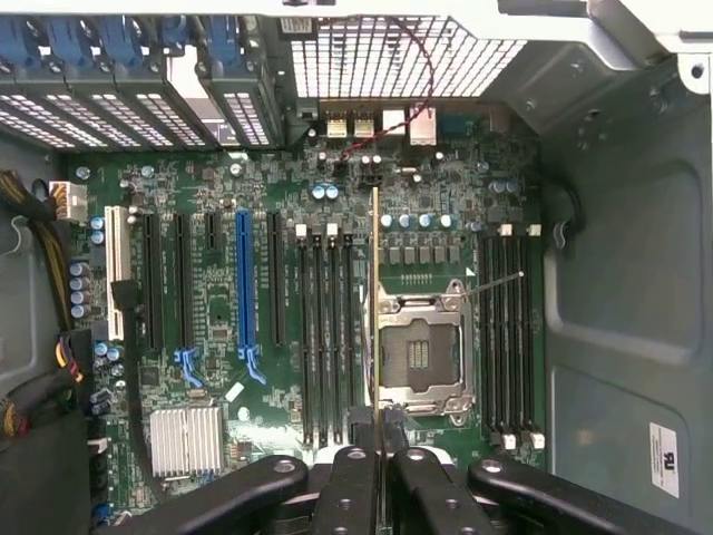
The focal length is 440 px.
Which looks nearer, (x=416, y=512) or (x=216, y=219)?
(x=416, y=512)

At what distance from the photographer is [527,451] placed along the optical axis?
0.312 meters

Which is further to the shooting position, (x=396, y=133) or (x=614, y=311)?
(x=396, y=133)

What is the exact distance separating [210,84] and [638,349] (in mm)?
244

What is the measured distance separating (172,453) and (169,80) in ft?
0.741

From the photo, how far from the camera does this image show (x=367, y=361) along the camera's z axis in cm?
30.1

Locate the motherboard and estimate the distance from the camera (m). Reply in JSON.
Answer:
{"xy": [168, 190], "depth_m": 0.294}

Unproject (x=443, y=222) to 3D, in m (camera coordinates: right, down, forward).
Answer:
(0.060, -0.034, 0.299)

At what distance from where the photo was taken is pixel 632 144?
220mm

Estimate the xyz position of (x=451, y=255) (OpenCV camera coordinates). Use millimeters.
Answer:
(66, -12, 300)

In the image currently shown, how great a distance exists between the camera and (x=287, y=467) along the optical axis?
100 millimetres

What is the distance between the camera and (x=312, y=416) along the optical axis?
0.298 m

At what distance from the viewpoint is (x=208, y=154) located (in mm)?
296

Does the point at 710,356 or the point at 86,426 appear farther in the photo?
the point at 86,426

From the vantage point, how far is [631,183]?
22.4cm

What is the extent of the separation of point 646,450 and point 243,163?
0.287 m

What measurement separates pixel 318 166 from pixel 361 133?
0.037 metres

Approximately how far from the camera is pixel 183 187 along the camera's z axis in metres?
0.295
